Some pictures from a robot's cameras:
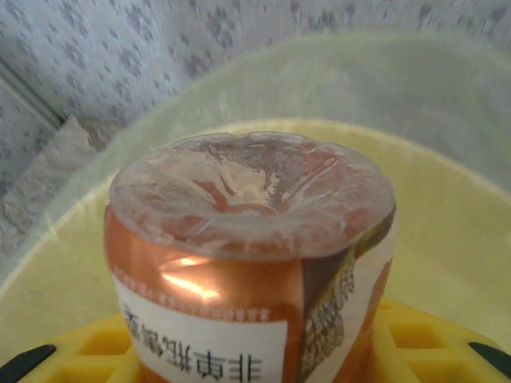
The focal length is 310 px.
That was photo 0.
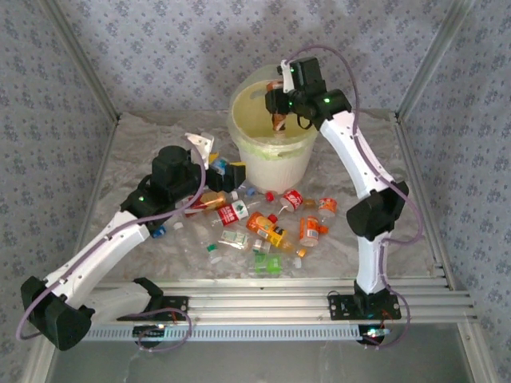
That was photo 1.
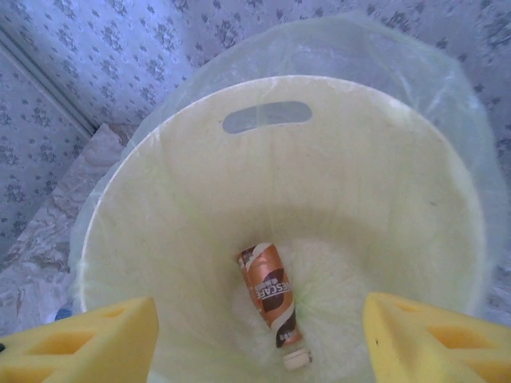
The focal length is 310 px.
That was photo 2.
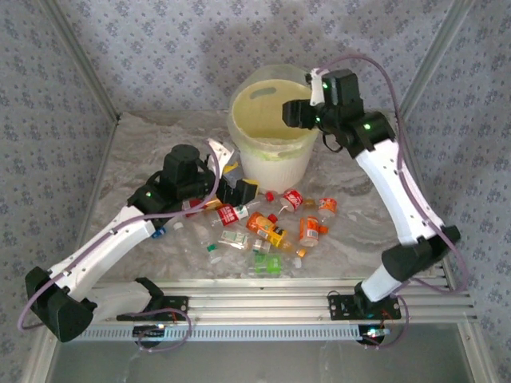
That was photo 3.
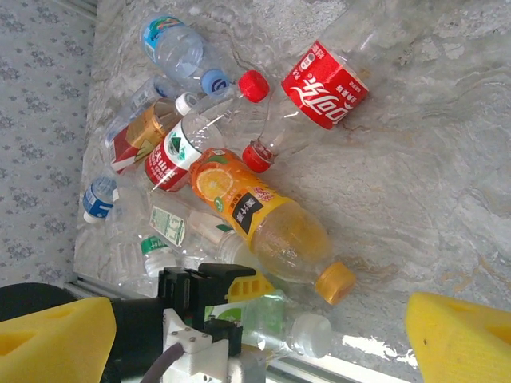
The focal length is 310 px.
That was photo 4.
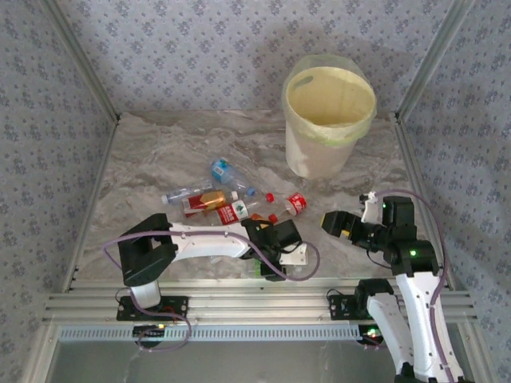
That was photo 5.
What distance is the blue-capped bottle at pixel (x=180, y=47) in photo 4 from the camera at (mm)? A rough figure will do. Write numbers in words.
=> Three hundred ninety-five millimetres.
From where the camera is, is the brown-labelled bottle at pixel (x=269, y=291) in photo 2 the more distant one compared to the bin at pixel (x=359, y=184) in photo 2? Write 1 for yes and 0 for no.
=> 1
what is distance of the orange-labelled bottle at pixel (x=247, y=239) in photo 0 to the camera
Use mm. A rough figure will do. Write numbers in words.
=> Forty-eight millimetres.
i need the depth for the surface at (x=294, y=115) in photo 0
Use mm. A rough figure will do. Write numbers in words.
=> One hundred sixty-seven millimetres.
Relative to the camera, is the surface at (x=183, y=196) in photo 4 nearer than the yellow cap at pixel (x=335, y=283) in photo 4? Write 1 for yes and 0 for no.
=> 0
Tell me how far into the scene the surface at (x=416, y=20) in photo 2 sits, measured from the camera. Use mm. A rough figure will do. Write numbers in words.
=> Three hundred sixty-five millimetres.
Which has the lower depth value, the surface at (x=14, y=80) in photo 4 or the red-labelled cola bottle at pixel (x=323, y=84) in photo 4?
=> The red-labelled cola bottle at pixel (x=323, y=84) in photo 4.
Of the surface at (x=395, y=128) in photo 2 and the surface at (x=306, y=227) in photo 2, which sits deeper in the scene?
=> The surface at (x=306, y=227) in photo 2.
